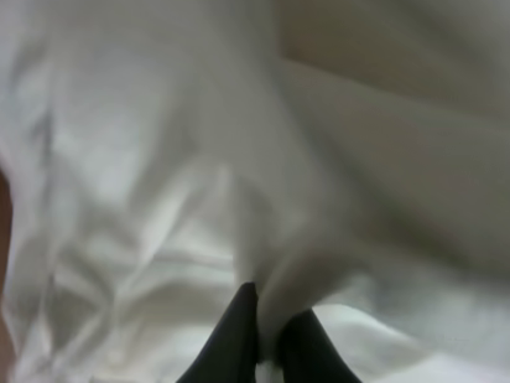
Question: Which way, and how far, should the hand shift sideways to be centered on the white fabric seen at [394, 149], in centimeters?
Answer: right 3.5 cm

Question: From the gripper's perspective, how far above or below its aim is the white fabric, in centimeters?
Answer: up 2.5 cm

